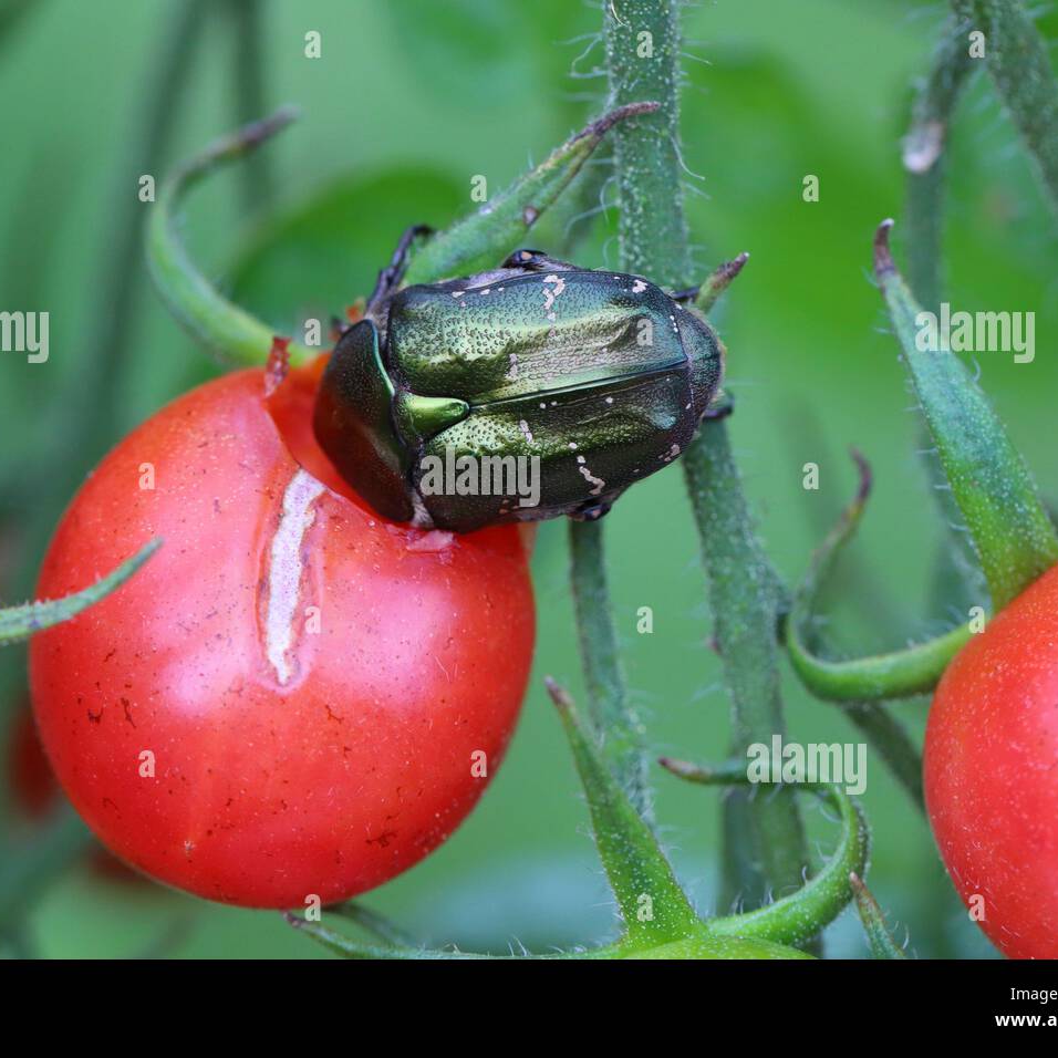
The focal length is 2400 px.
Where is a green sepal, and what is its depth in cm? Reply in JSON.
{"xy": [973, 450], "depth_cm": 13.0}
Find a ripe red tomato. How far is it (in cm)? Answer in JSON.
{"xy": [272, 661], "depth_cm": 12.4}
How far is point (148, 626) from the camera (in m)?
0.12
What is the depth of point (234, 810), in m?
0.12
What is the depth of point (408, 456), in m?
0.13
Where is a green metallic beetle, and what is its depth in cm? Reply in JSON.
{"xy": [514, 391], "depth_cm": 13.1}
